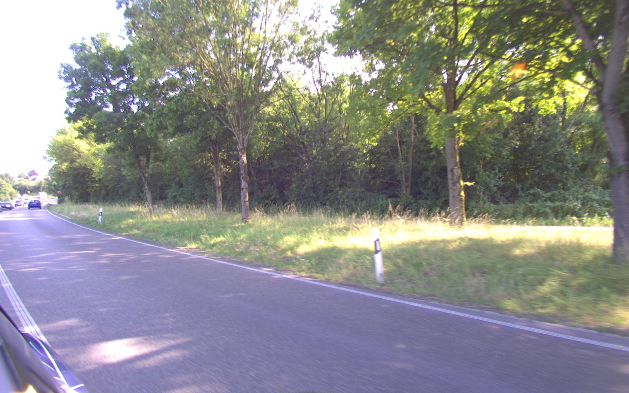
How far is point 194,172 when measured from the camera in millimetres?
32887

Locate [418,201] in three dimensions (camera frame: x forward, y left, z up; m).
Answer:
(25.45, -8.47, -0.50)

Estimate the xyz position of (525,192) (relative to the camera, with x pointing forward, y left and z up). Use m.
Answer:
(21.75, -14.37, 0.17)

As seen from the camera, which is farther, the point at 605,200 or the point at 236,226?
the point at 605,200

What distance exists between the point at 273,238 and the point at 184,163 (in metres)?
31.5

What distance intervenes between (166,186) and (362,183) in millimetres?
28054

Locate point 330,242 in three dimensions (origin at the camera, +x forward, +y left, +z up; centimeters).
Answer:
(1040, -65, -145)

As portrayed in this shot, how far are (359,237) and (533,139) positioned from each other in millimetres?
15863

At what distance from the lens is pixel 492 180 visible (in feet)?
66.8

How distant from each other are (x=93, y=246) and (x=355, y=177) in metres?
16.9

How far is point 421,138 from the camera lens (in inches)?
941

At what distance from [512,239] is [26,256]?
46.4ft

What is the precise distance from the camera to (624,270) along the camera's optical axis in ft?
20.3

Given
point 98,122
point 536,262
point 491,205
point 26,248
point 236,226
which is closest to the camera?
point 536,262

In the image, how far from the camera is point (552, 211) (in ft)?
60.5

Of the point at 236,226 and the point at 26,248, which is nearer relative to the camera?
the point at 26,248

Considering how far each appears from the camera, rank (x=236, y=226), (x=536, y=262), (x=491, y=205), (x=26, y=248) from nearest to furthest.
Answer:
(x=536, y=262) → (x=26, y=248) → (x=236, y=226) → (x=491, y=205)

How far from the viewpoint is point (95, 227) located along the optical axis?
62.3 ft

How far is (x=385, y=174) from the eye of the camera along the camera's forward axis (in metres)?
31.6

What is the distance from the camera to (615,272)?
18.6 ft

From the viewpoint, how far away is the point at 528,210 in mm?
18842

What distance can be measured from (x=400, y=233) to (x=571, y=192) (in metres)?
15.1

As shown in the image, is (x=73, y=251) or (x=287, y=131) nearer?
(x=73, y=251)
